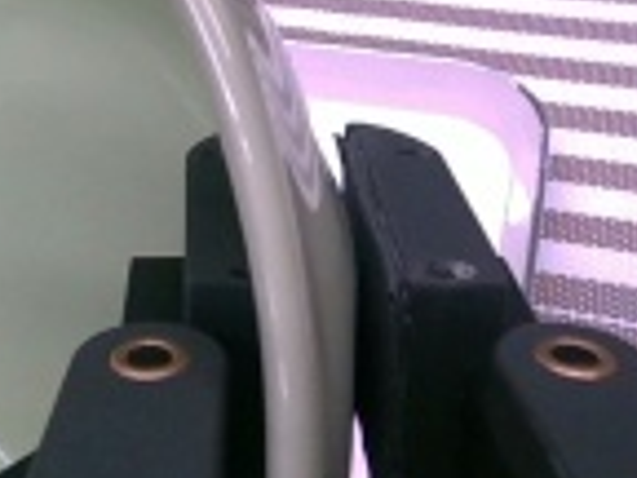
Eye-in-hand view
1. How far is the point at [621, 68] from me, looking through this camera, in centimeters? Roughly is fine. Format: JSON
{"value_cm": 31}
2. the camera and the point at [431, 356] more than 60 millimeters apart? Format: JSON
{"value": true}
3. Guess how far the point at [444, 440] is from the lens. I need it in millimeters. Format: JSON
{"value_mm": 77}
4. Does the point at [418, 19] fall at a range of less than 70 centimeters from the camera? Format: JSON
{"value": true}
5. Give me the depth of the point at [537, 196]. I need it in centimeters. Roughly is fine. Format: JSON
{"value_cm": 26}
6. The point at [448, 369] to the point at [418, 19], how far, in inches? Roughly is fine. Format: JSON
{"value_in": 11}
